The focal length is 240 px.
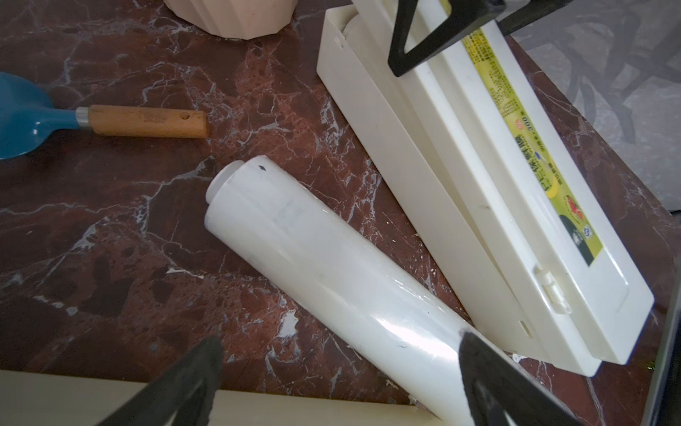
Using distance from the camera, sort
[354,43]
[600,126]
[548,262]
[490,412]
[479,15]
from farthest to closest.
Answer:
[600,126] > [354,43] > [548,262] > [479,15] > [490,412]

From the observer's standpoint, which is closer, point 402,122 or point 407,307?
point 407,307

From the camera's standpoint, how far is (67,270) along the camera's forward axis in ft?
0.559

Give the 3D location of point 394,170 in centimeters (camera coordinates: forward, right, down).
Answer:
(24.1, 5.7, -3.9)

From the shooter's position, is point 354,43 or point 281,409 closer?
point 281,409

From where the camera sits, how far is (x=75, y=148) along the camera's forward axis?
19.3cm

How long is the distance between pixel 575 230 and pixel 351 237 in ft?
0.514

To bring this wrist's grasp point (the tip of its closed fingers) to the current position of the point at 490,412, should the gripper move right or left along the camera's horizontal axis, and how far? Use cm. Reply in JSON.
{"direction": "right", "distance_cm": 4.9}

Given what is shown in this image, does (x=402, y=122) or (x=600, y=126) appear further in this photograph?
(x=600, y=126)

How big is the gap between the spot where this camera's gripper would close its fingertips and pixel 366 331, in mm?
75

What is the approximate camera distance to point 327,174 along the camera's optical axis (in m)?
0.248

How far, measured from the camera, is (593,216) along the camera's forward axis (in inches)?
6.89

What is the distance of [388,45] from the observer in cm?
18.4

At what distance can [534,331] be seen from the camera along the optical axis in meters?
0.182

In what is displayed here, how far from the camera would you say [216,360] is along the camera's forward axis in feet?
0.301

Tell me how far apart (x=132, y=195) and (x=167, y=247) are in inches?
2.00

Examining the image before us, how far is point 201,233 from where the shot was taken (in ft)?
0.659

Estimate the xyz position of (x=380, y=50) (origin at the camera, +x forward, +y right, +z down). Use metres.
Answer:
(0.193, 0.033, -0.123)

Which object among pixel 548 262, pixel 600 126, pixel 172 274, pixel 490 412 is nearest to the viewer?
pixel 490 412

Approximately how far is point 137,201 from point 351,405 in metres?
0.231

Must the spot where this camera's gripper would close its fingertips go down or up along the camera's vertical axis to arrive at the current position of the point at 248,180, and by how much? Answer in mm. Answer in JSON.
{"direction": "up", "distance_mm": 70}

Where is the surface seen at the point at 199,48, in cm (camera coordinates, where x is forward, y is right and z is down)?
(25.0, -14.7, -16.0)

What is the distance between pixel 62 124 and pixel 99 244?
0.296ft

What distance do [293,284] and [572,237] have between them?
19.5 cm

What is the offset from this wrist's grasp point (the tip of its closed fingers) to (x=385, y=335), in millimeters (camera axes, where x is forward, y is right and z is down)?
(67, 31, 29)

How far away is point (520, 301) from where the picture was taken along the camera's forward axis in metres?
0.181

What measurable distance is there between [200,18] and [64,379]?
29.6 cm
